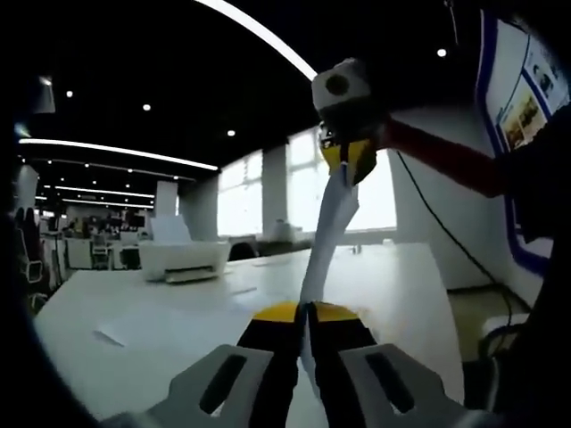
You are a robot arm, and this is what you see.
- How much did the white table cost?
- The photo can't show that.
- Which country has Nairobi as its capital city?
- Nairobi is the capital of Kenya.
- Determine the additional camera distance of the point seen at (184, 259) over the table seen at (178, 312). I need it in cm.
- 34 centimetres
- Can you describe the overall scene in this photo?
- A gripper with grey and black jaws reaches over a white table in a large office-like room with a dark ceiling and bright strip lights. A thin, pale strip stretches between it and another yellow-tipped gripper above. Bright windows, desks and chairs are visible in the background.
- depth of point (299, 171)
I need it in cm.
- 315 centimetres
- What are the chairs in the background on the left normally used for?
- They are normally used for sitting on.
